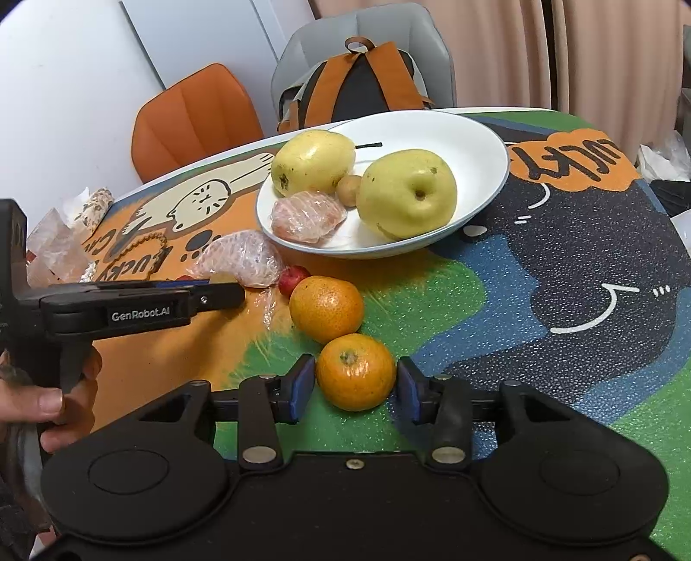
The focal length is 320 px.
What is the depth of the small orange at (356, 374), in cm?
13.9
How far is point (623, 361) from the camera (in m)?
0.13
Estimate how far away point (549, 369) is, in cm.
14.5
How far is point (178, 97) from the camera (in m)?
0.87
